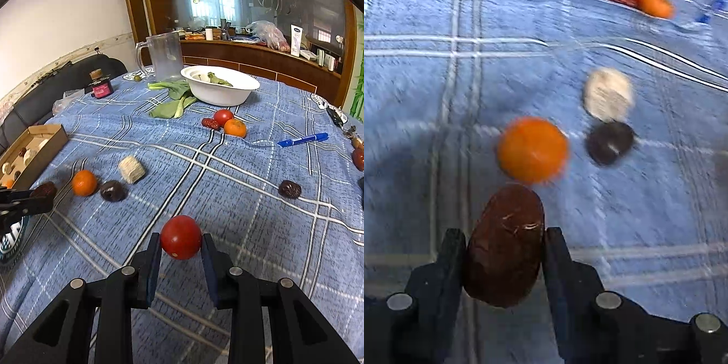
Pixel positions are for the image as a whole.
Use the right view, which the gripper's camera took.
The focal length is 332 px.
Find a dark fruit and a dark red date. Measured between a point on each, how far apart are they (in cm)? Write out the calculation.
Dark fruit: pixel (609, 142), depth: about 17.1 cm
Dark red date: pixel (504, 251), depth: about 10.3 cm
Gap in the image plane: about 6.7 cm
Depth gap = 17.1 - 10.3 = 6.8 cm
Straight-line distance = sqrt(gap in the image plane^2 + depth gap^2) = sqrt(6.7^2 + 6.8^2) = 9.5 cm
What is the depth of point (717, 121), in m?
0.222
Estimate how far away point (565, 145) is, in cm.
16.2
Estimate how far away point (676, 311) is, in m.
0.144
